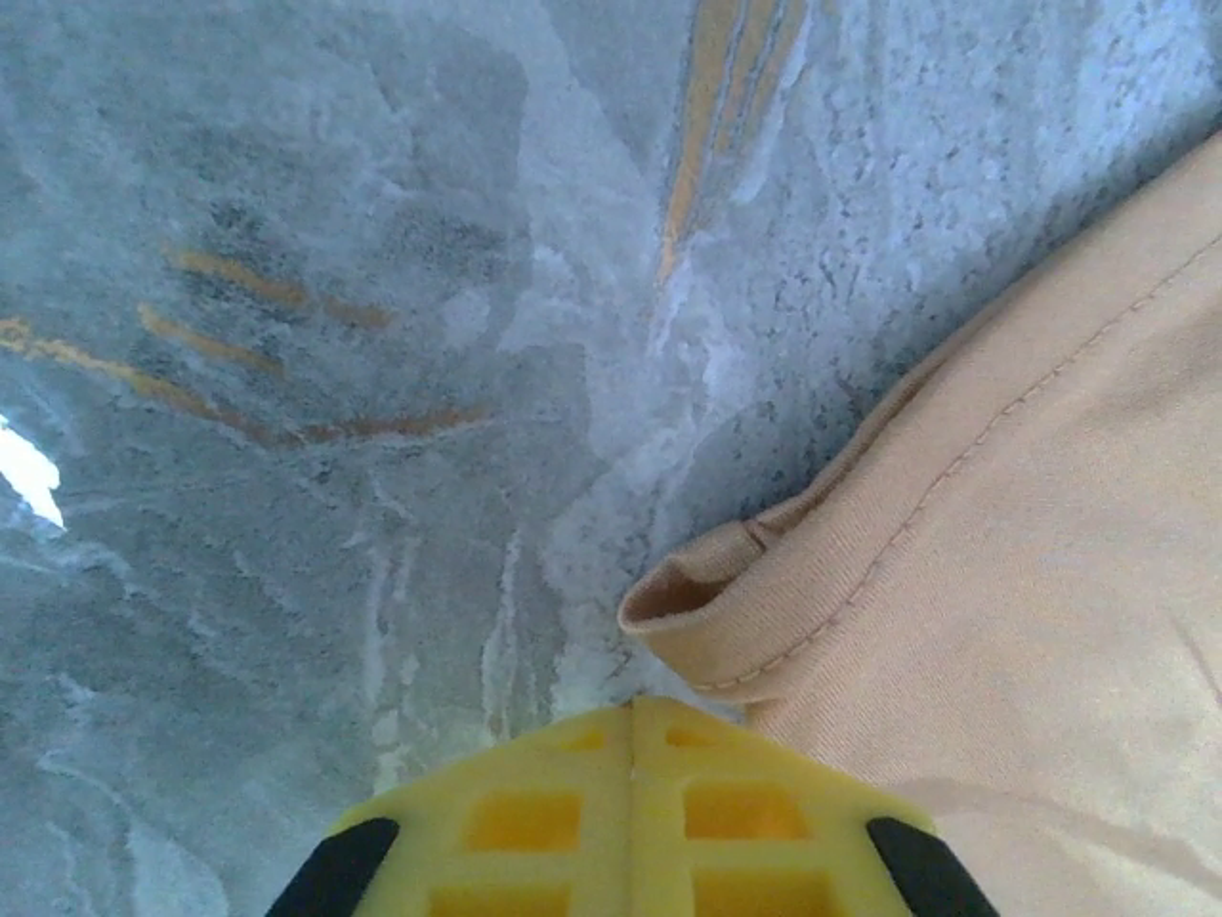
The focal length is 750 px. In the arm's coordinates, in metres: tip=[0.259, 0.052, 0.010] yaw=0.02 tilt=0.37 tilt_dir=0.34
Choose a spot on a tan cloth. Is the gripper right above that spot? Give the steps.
Tan cloth: pixel (974, 621)
Where the gripper would land: (630, 741)
Gap right in the picture ≈ 0.049 m
Gap up in the picture ≈ 0.009 m
Picture right, in the arm's axes = (cos(yaw), sin(yaw)) = (cos(0.02), sin(0.02)) = (1.000, 0.020)
Picture up, in the arm's axes = (-sin(yaw), cos(yaw)) = (-0.020, 1.000)
Move = gap right * picture right + gap up * picture up = 0.049 * (1.000, 0.020) + 0.009 * (-0.020, 1.000) = (0.049, 0.010) m
New position = tip + move = (0.259, 0.052) + (0.049, 0.010) = (0.308, 0.062) m
Distance to move = sqrt(0.049^2 + 0.010^2) = 0.050 m
Lined up (within 0.02 m)? 0.050 >= 0.02, so no
